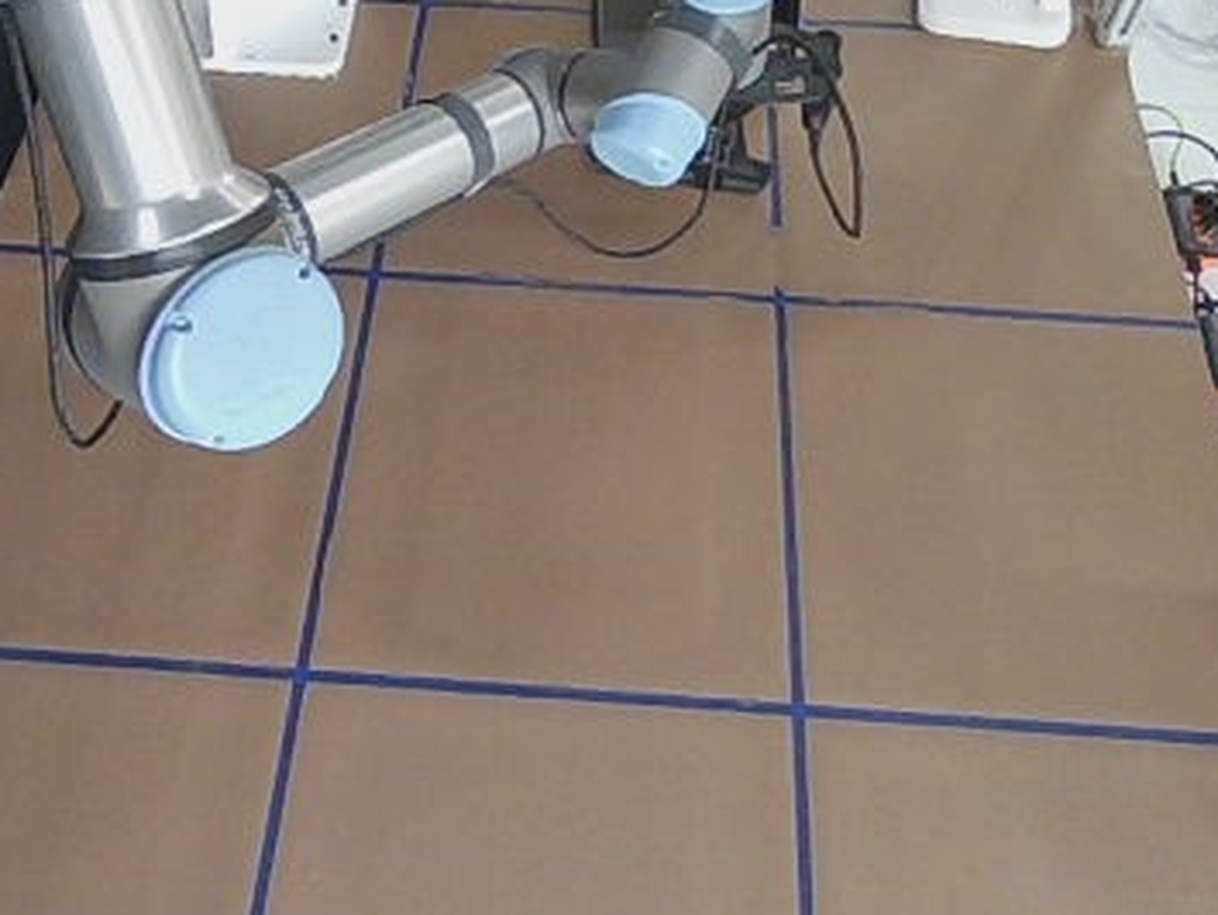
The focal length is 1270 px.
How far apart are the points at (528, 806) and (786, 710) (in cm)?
21.6
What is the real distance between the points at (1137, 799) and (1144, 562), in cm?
20.5
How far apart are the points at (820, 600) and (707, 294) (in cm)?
32.4
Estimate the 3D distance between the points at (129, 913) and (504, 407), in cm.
50.3
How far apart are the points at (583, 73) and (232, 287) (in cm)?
40.0
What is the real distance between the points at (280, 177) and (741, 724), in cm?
55.2
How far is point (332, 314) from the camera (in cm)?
71.2
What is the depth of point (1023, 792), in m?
0.97
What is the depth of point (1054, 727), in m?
1.00
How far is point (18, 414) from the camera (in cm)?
116.0
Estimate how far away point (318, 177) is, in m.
0.89
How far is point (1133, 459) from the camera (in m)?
1.14
